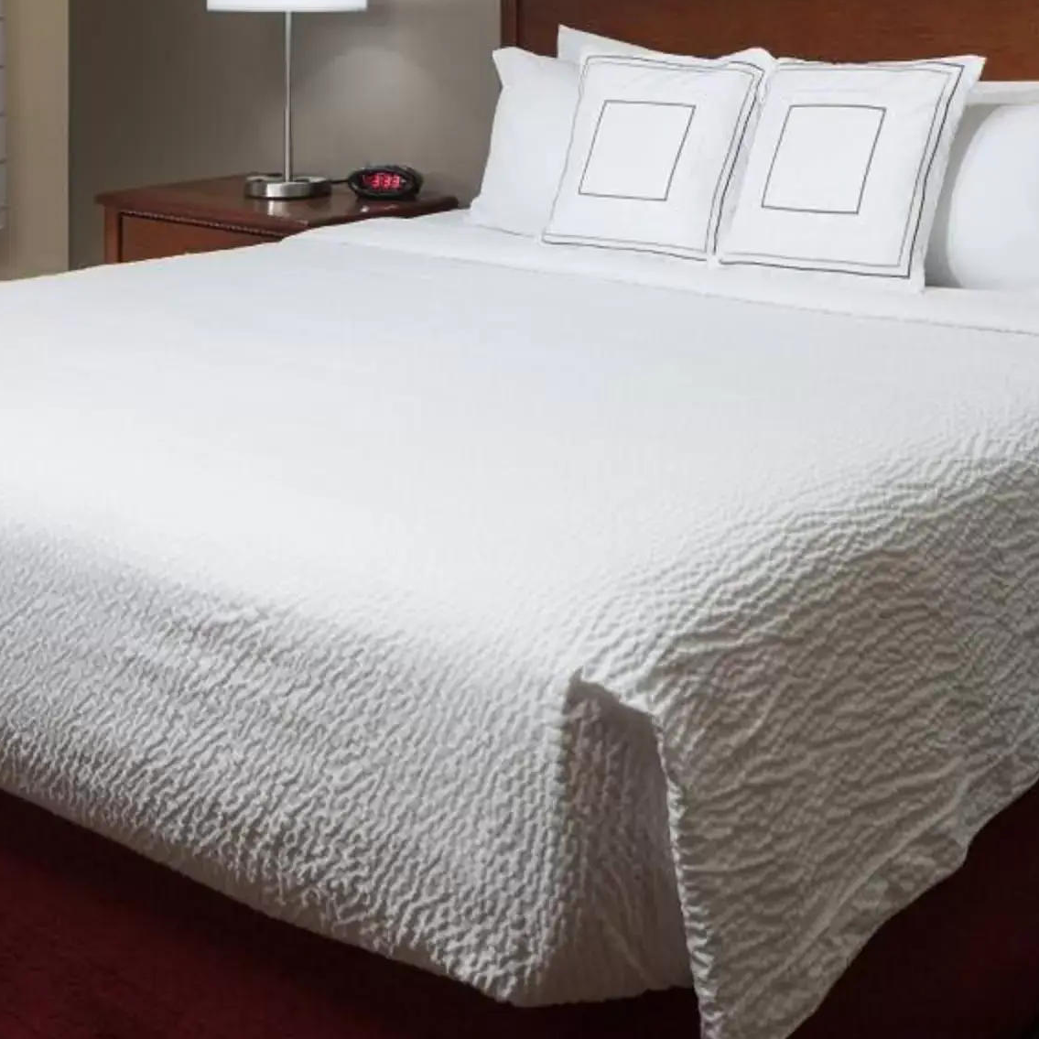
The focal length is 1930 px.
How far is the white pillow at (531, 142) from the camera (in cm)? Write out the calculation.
Edge pixels: (539, 54), (511, 234)
Actual size ≈ 35.3 cm
Size in the image = √((539 − 511)² + (234 − 54)²) = 182 px
Distance = focal length × actual size ÷ size in the image = 1930 × 35.3 ÷ 182 = 374.3 cm
